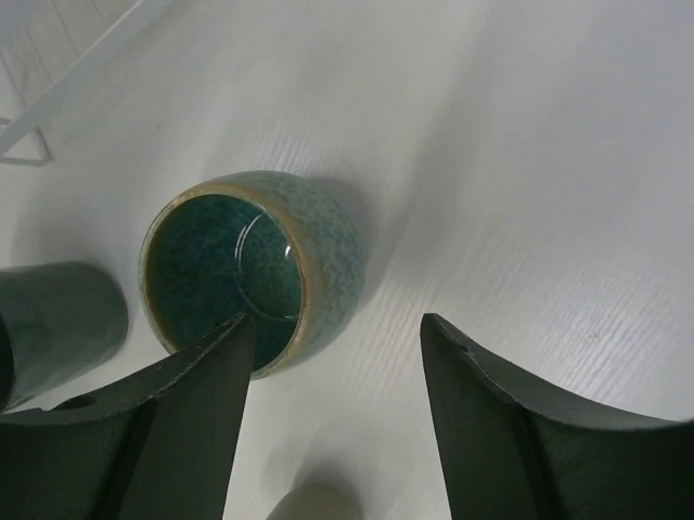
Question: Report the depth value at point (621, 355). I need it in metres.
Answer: about 0.221 m

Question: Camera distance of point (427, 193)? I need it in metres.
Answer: about 0.240 m

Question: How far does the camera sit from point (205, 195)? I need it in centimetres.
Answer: about 19.4 cm

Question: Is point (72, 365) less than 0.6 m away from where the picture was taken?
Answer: yes

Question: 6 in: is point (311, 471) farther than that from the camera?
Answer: yes

